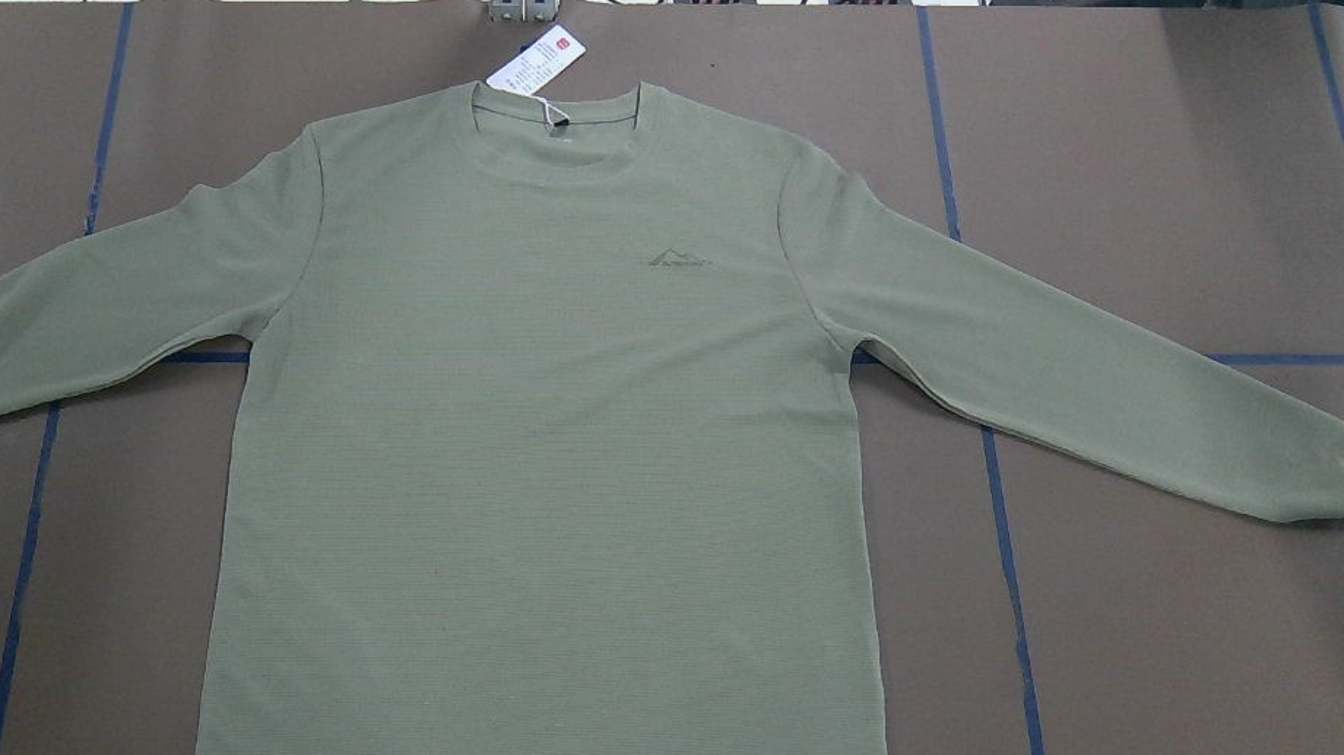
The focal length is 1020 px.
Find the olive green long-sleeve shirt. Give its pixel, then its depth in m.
(545, 504), 0.852 m
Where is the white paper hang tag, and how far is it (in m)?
(541, 60), 1.013 m
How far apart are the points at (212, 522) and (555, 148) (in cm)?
47.0
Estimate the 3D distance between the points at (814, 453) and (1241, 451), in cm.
36.4
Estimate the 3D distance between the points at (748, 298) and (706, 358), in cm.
7.5
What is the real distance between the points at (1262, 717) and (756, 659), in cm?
39.5
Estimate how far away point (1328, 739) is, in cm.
79.3
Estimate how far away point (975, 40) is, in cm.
102.9
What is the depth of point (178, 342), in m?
0.88
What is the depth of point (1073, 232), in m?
0.95
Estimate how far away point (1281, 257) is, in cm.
94.1
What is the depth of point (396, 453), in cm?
86.5
